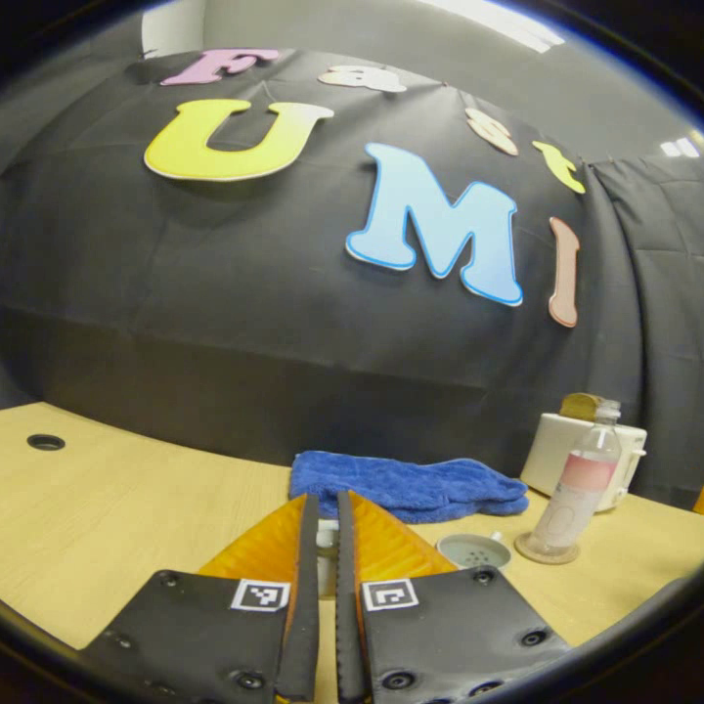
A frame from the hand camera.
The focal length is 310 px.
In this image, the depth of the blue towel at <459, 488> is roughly 0.39 m.
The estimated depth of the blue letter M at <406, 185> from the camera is 0.51 m.
